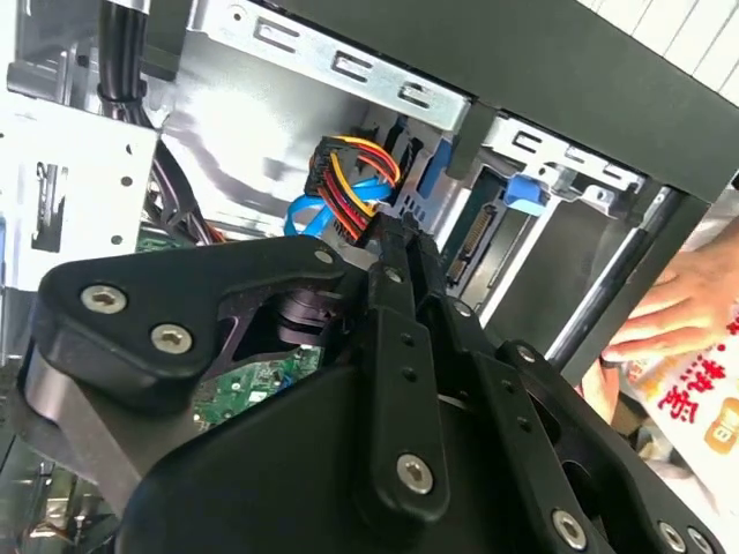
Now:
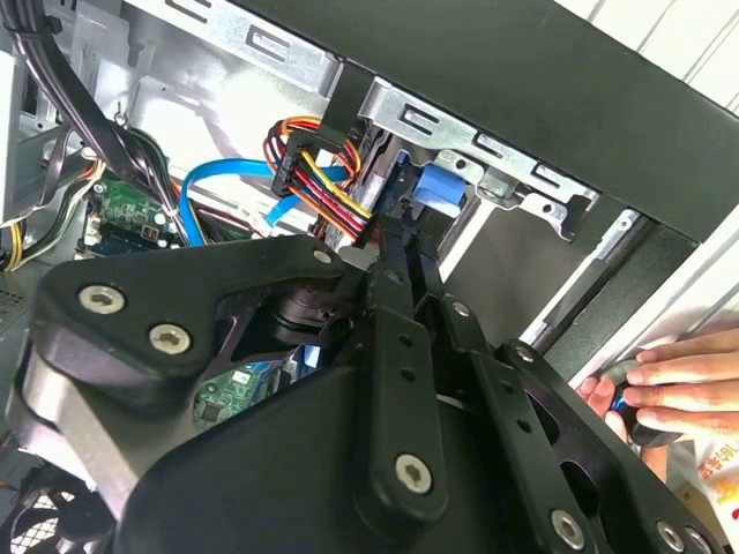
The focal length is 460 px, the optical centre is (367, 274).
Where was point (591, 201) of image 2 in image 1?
[639, 185]
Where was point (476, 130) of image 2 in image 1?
[568, 144]
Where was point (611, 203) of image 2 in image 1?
[653, 184]
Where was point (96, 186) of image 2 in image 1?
hidden
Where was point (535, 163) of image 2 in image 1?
[607, 163]
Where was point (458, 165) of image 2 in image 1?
[540, 172]
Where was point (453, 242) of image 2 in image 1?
[526, 236]
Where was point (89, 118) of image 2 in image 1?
[172, 174]
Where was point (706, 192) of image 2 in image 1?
[718, 166]
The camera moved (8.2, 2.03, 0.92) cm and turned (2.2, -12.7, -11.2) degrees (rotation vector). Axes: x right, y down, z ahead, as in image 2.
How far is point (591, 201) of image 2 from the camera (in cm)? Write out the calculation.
Same point in image 1: (639, 185)
Lens distortion: small
Without the rotation = (639, 185) rotated by (-2.2, 12.7, 11.2) degrees = (812, 264)
Disparity in x = 812 - 591 = 221 px
Pixels from centre = 812 - 367 = 445 px
Depth = (focal length * move right - pixels from centre * move ahead) / disparity = (460 * 8.2 - 445 * 0.92) / 221 = (3772 - 409.4) / 221 = 3362.6 / 221 = 15.2 cm
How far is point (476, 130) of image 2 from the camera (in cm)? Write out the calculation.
Same point in image 1: (568, 144)
Lens distortion: small
Without the rotation = (568, 144) rotated by (-2.2, 12.7, 11.2) degrees = (726, 203)
Disparity in x = 726 - 476 = 250 px
Pixels from centre = 726 - 367 = 359 px
Depth = (focal length * move right - pixels from centre * move ahead) / disparity = (460 * 8.2 - 359 * 0.92) / 250 = (3772 - 330.28) / 250 = 3441.72 / 250 = 13.8 cm
